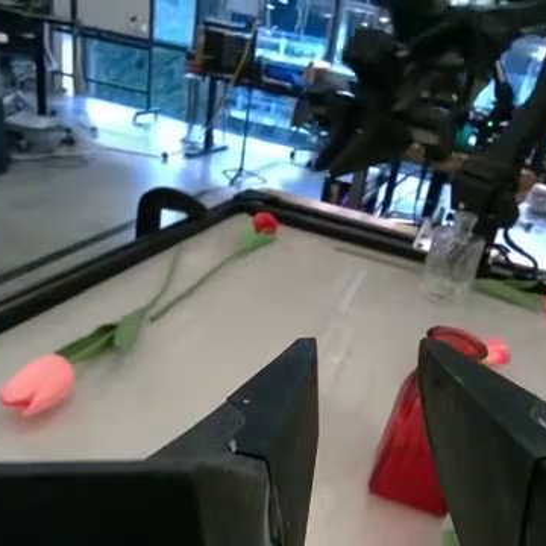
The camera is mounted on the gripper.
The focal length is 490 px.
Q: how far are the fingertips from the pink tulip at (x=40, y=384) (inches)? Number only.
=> 11.8
